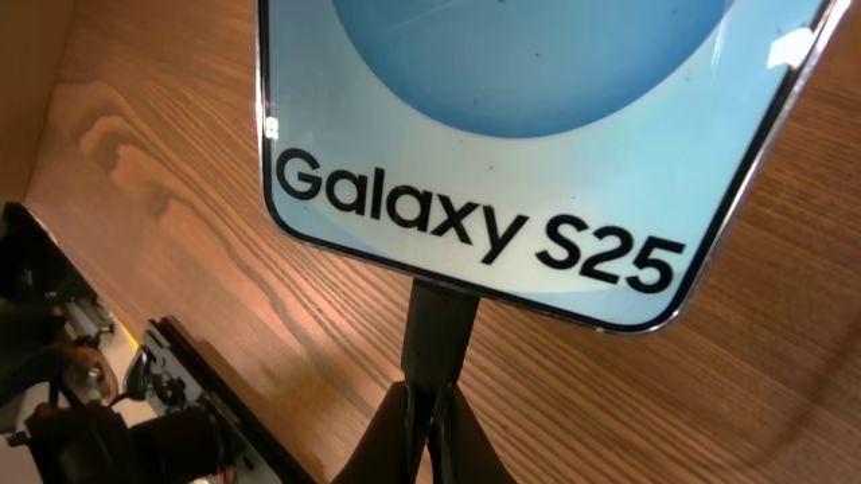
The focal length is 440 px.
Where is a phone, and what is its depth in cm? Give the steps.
Position in the image: (515, 143)
Edges: (261, 166), (756, 166)
Apparent size = 756 - 261 = 495 px
Physical size ≈ 6.9 cm
Depth = focal length × physical size / apparent size = 440 × 6.9 / 495 = 6.1 cm
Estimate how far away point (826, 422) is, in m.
0.21
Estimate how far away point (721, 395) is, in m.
0.24
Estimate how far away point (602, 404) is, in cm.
26.5
